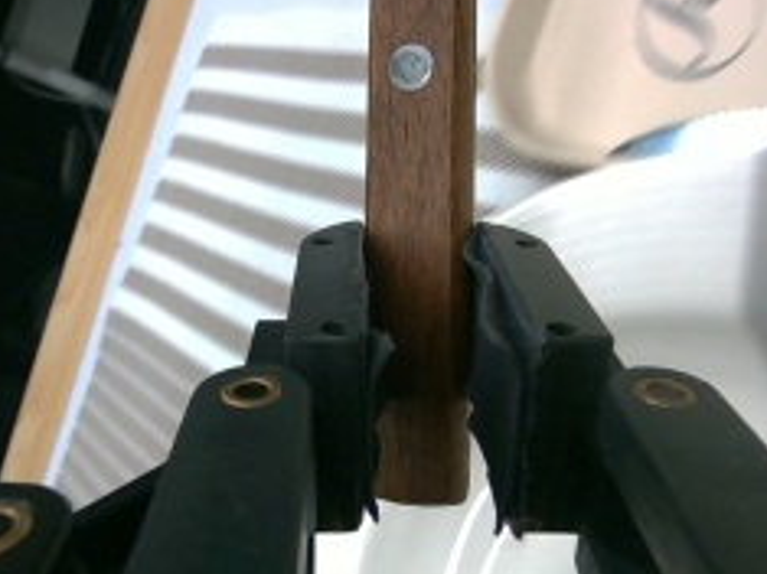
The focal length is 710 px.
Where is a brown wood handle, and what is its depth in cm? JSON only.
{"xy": [425, 425], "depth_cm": 10.8}
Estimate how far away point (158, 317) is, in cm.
32.4
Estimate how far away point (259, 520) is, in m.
0.060
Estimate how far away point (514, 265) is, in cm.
9.9
